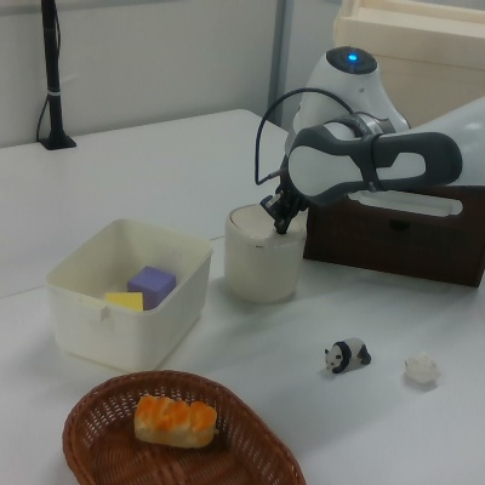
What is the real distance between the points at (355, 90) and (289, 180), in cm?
20.4
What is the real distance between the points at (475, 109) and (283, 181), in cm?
39.7
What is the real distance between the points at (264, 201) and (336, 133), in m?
0.258
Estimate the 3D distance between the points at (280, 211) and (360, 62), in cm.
31.1
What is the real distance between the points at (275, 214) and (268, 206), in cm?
2.1
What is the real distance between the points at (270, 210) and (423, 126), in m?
0.373
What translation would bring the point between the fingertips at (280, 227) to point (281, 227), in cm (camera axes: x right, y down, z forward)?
0.2, 0.1, -1.6
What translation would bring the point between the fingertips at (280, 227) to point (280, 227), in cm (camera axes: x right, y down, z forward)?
-0.1, 0.2, -2.0
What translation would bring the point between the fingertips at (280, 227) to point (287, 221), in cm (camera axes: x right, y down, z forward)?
1.1, -0.7, -3.2
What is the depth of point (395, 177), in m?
0.847
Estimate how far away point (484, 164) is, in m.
0.789
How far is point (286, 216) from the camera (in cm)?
120.6
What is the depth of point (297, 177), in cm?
94.4
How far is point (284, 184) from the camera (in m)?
1.137
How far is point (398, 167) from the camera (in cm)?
83.8
